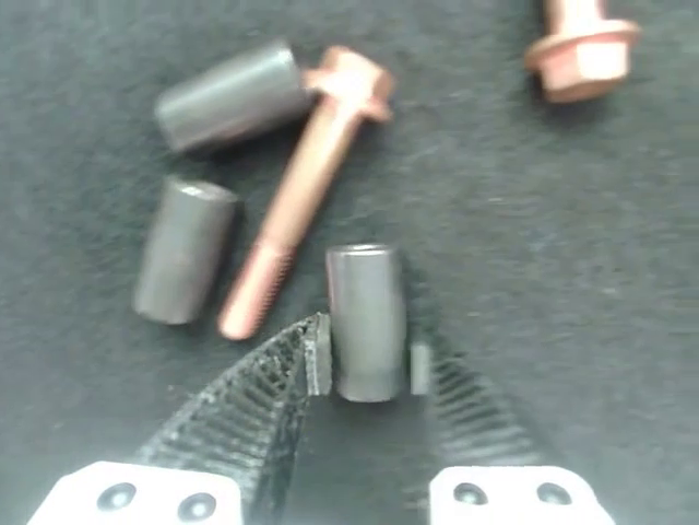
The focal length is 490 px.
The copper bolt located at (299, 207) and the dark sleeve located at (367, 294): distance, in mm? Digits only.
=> 30
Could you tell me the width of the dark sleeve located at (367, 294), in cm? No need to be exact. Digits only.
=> 2
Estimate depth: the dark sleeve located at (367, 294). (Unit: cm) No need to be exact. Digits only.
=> 12
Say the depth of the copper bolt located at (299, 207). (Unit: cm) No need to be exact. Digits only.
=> 13
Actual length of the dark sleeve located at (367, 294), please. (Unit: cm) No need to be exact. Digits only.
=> 4
